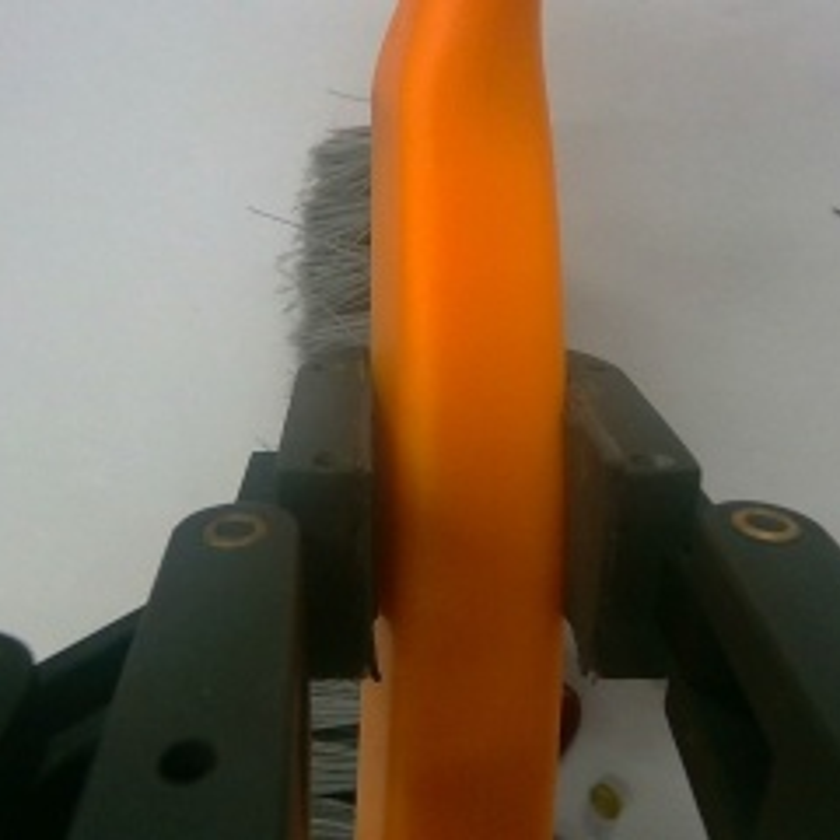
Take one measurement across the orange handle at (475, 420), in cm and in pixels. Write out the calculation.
Physical span ≈ 2.2 cm
Opposite edges: (374, 418), (563, 422)
Apparent span = √((563 - 374)² + (422 - 418)²) = 189 px
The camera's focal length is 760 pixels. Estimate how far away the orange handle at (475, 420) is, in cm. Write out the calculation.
Distance from the camera = focal length · physical span / apparent span = 760 · 2.2 / 189 = 8.8 cm
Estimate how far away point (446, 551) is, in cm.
8.4
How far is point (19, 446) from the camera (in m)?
0.18
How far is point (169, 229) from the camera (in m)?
0.18
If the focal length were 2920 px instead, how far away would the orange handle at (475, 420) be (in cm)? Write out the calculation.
Distance from the camera = focal length · physical span / apparent span = 2920 · 2.2 / 189 = 34.0 cm
